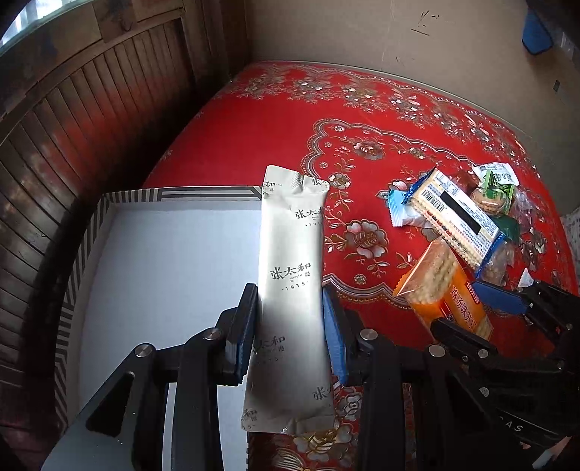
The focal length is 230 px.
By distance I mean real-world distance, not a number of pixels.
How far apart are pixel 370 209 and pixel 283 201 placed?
15.3 cm

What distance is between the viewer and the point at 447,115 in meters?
0.383

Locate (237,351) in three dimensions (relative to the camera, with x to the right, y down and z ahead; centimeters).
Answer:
(-1.8, 3.9, 7.0)

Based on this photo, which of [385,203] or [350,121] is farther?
[350,121]

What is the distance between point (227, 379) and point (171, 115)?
18.06 inches

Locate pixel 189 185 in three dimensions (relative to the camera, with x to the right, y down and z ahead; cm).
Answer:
(-12.9, -6.5, 27.3)

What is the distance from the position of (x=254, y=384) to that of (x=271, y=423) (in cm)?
2.0

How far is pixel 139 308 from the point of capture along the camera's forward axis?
0.190 metres

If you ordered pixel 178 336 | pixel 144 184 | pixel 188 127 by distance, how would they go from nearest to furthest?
pixel 178 336, pixel 144 184, pixel 188 127

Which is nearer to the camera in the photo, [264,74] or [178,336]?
[178,336]

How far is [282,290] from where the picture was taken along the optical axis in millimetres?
107

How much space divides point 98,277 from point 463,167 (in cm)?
55.8

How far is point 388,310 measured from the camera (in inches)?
7.65

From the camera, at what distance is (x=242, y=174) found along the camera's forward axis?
27.9 cm

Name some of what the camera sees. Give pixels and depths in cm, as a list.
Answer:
- long silver packet (292, 247): 11.7 cm
- open striped box (160, 194): 22.7 cm

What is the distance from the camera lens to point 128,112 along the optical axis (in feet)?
0.844

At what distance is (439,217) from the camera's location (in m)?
0.199

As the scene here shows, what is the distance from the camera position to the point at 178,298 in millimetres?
198
